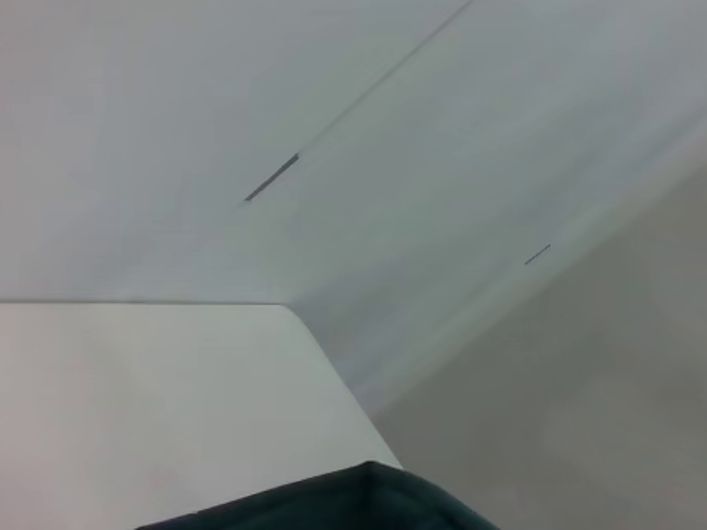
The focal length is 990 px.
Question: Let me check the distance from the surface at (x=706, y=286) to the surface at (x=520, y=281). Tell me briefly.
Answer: 1.1 feet

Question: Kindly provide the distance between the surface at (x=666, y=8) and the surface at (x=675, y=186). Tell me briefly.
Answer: 2.7 feet or so.

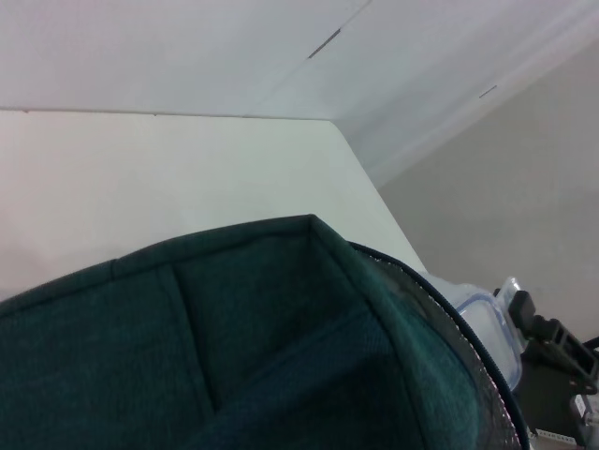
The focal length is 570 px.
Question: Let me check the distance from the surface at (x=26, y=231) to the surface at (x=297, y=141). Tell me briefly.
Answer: 1.4 feet

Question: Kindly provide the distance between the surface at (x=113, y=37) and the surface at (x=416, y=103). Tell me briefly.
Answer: 2.3 feet or so.

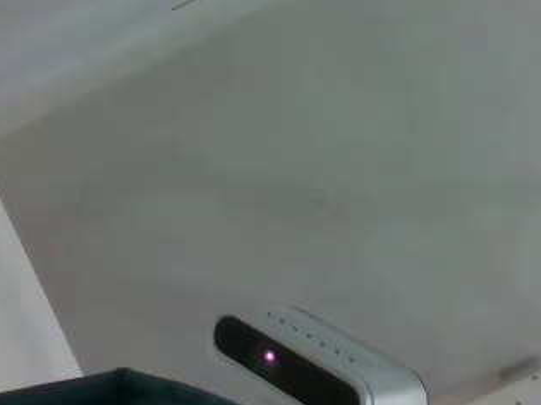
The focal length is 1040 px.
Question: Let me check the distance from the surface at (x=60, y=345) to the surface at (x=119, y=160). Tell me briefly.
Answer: 2.8 feet

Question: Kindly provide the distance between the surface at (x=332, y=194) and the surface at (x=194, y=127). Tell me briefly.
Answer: 0.8 feet or so.

